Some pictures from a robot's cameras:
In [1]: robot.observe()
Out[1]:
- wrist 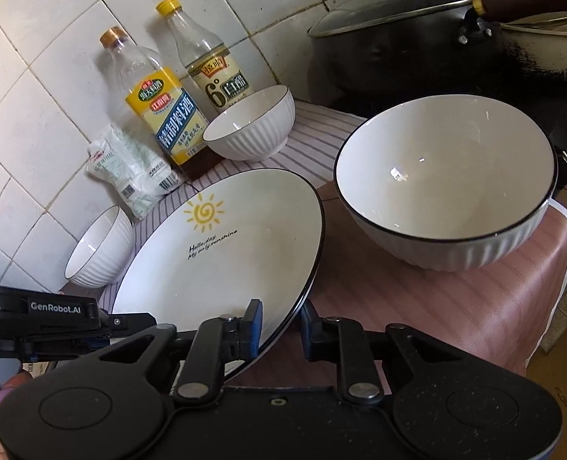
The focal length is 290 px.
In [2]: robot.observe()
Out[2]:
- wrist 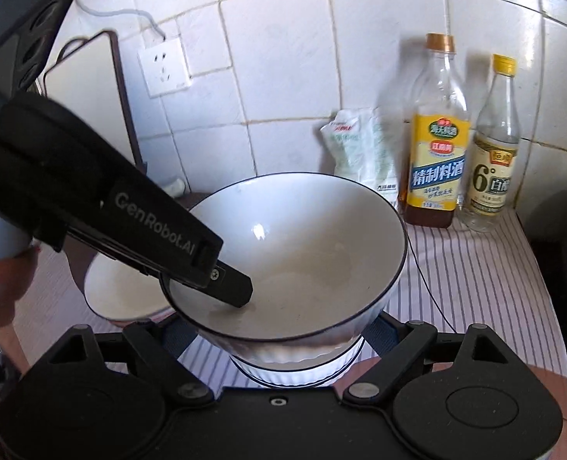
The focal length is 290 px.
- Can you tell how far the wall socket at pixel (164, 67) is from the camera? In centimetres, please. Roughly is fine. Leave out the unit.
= 40
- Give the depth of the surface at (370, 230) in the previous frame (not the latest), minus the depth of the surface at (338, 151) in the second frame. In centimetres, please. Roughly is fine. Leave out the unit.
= -27
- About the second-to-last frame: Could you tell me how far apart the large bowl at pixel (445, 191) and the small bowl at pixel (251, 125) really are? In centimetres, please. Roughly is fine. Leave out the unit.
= 20
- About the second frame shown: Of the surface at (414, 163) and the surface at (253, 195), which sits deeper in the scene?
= surface at (414, 163)
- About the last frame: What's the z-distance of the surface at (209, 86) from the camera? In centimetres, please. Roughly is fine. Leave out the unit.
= 41
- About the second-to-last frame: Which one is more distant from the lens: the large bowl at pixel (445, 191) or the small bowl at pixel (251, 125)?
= small bowl
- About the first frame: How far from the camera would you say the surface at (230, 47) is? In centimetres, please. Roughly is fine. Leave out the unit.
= 39
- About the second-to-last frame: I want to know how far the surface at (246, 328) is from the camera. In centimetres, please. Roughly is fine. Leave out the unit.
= 10
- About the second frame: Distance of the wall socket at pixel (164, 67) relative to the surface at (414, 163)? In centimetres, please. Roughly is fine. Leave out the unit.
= 41
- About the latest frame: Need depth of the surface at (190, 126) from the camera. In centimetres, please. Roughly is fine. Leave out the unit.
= 46
